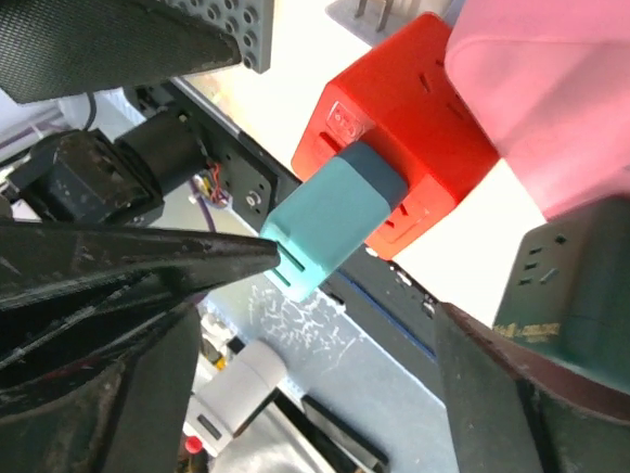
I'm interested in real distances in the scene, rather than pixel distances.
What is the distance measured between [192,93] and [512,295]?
1.074ft

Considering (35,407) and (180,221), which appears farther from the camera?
(180,221)

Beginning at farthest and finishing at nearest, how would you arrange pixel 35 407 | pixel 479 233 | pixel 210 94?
pixel 210 94
pixel 479 233
pixel 35 407

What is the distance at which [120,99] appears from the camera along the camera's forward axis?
1.685 feet

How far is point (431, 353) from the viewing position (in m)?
0.398

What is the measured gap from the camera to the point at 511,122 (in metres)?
0.137

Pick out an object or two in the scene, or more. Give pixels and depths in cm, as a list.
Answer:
- teal plug (325,226): 14.0 cm

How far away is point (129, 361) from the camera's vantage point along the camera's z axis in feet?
0.311

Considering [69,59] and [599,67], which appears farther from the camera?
[69,59]

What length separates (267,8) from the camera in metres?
0.269

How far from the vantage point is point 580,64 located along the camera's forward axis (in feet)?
0.354

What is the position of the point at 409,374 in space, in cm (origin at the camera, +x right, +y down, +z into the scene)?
(9.1, 13.3, 44.6)

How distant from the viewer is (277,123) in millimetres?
345

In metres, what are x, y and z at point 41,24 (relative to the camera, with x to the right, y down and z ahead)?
(-0.074, -0.058, 0.130)

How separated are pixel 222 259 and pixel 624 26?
0.105m

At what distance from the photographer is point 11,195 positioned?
338 millimetres

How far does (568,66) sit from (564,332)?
0.073m

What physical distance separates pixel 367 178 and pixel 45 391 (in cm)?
10.3
